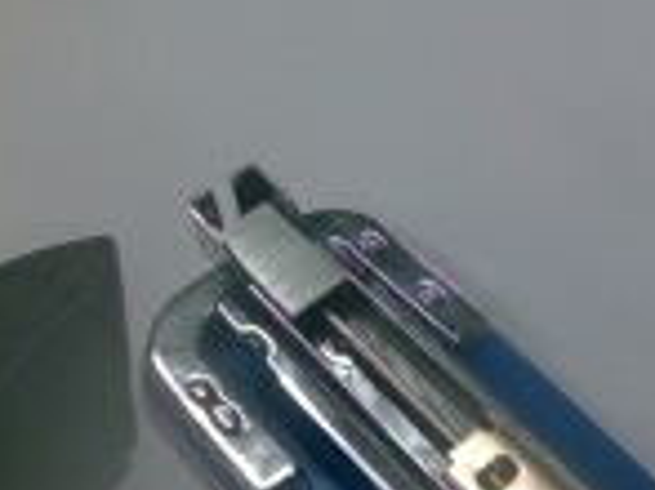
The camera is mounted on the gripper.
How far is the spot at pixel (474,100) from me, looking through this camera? 24.0 cm
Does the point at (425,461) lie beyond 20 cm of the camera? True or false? false
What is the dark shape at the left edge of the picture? Probably a gripper finger
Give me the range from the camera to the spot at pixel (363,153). 23.3 cm
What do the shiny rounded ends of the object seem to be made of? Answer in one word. Metal
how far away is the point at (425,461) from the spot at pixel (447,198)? 8.6 cm
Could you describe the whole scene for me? A shiny silver object with blue parts and several narrow layers reaches in from the lower right, against a plain grey background. A dark, flat shape, probably a gripper finger, comes in from the left edge. The picture is close up and rather blurry.
